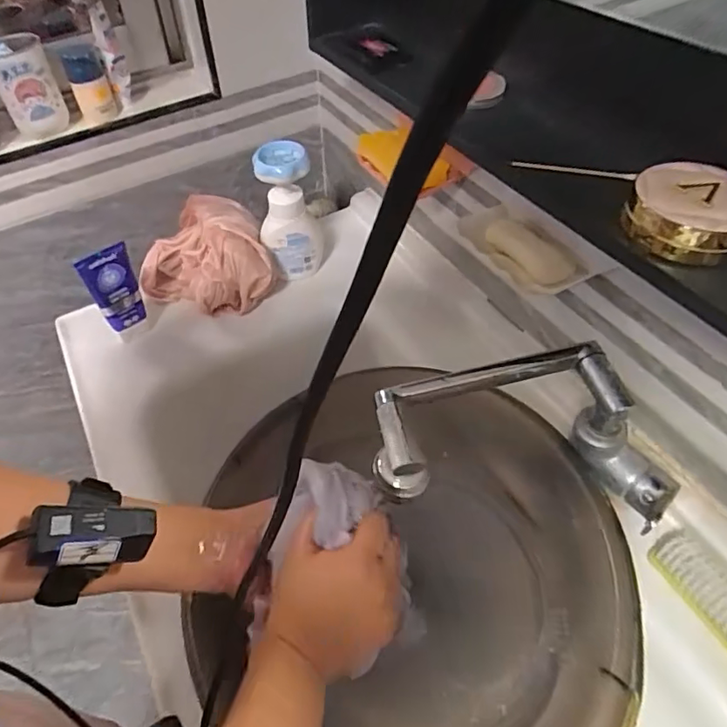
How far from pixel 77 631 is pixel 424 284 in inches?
44.77

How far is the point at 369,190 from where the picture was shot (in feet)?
2.803

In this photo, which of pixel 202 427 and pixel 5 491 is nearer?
pixel 5 491

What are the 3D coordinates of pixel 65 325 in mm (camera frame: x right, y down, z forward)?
(-397, -51, 681)

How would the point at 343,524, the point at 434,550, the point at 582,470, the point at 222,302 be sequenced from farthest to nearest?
1. the point at 222,302
2. the point at 434,550
3. the point at 582,470
4. the point at 343,524

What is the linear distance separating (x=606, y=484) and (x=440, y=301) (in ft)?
1.007

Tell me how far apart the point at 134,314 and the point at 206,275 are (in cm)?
10.1

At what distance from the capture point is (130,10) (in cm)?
76.5

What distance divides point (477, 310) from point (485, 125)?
258 millimetres

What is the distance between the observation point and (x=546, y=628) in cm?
52.3

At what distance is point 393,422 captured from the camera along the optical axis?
45.6 cm

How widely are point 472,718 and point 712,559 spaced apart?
246 mm

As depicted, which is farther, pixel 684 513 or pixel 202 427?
pixel 202 427

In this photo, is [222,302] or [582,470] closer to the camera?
[582,470]

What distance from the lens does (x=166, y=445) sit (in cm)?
67.7

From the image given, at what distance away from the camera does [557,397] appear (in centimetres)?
63.2

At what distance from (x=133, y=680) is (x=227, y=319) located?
894 millimetres

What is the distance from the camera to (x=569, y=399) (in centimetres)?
62.8

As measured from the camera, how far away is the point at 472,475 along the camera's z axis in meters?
0.605

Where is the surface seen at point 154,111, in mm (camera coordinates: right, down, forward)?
(-306, -370, 727)

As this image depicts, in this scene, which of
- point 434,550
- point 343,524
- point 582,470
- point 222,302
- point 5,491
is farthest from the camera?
point 222,302

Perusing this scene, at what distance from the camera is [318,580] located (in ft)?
1.310

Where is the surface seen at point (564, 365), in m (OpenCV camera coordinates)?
(0.169, -0.001, 0.480)
